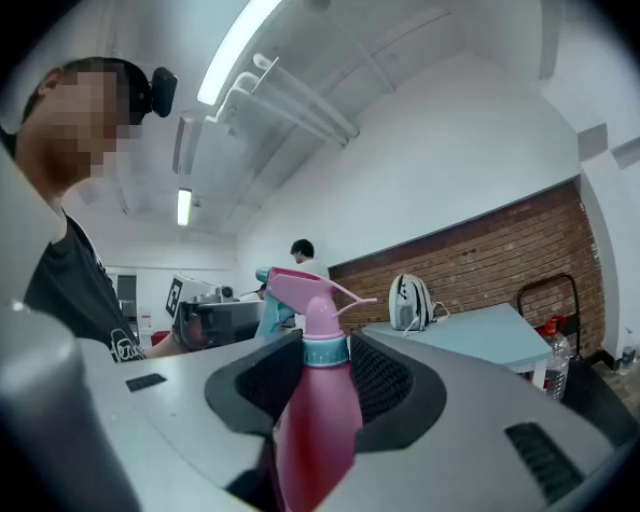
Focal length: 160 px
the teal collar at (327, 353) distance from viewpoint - 9 cm
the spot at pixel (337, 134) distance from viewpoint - 168 cm
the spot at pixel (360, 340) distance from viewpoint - 9 cm
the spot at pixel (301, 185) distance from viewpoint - 232 cm
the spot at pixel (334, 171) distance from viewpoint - 186 cm
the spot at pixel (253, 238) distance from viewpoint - 343 cm
